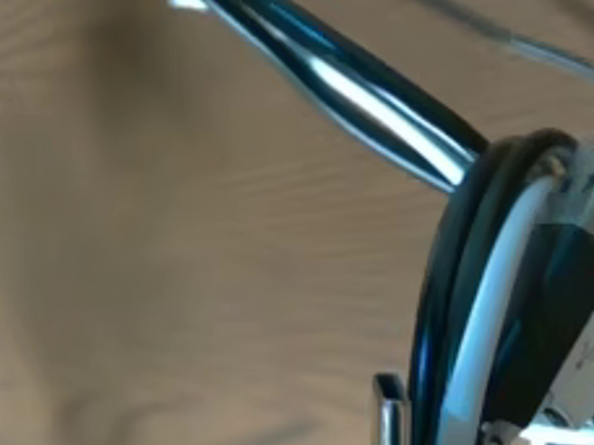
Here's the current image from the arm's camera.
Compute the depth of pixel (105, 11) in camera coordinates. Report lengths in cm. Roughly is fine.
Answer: about 43 centimeters
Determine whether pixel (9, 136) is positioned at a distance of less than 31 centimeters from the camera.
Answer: no
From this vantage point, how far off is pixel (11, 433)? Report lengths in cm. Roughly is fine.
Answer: about 65 centimeters
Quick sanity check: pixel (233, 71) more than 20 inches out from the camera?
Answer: no
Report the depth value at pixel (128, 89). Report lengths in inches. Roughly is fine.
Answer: about 17 inches
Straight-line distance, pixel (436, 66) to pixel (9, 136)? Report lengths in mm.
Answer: about 386 millimeters
